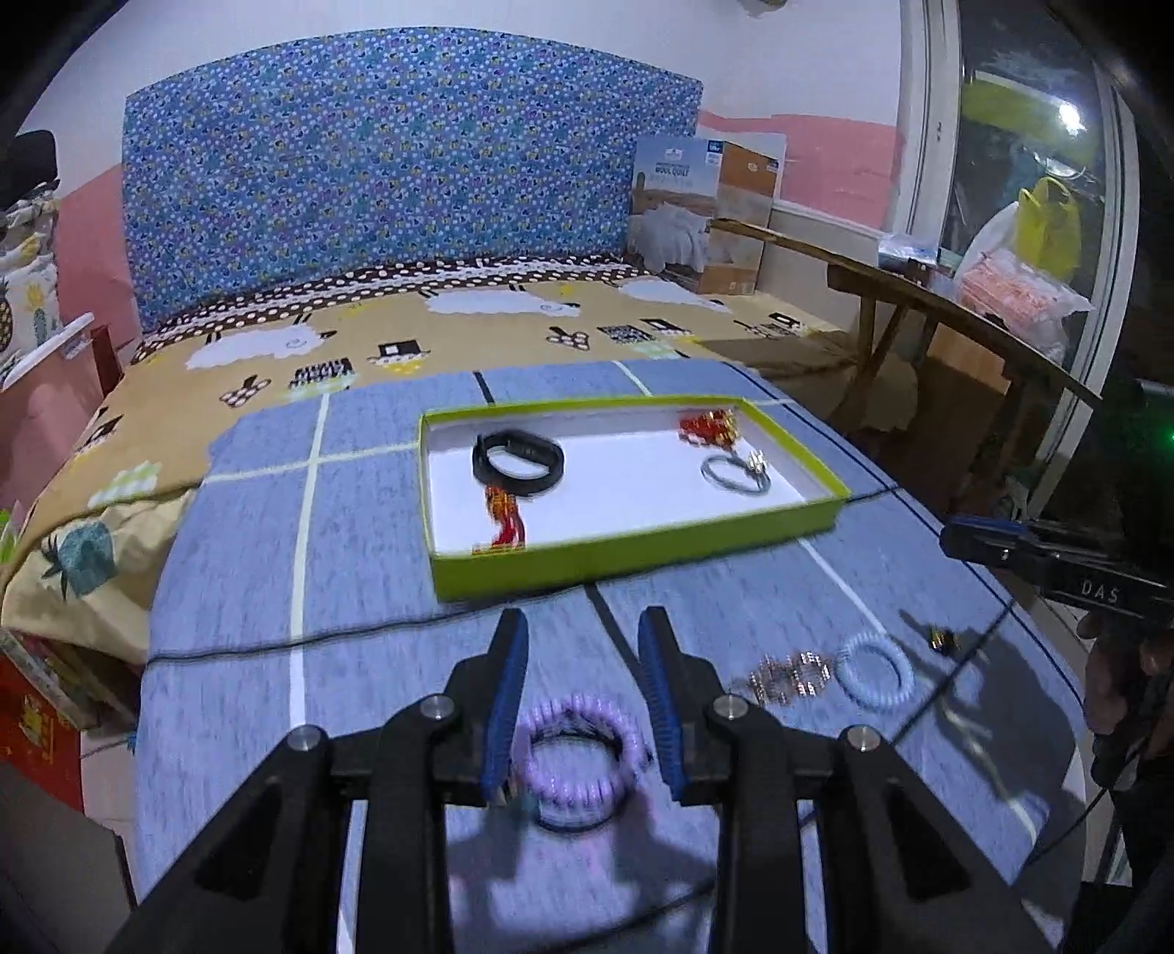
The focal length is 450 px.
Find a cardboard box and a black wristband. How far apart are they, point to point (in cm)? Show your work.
Cardboard box: pixel (687, 183), depth ≈ 110.3 cm
Black wristband: pixel (523, 445), depth ≈ 31.9 cm
Gap in the image plane ≈ 100.9 cm
Depth gap = 110.3 - 31.9 = 78.4 cm
Straight-line distance = √(gap in the image plane² + depth gap²) = √(100.9² + 78.4²) = 127.8 cm
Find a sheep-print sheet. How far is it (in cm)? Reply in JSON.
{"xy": [633, 319], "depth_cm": 91.7}
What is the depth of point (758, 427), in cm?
37.3
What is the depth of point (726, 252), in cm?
121.2
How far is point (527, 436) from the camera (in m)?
0.318
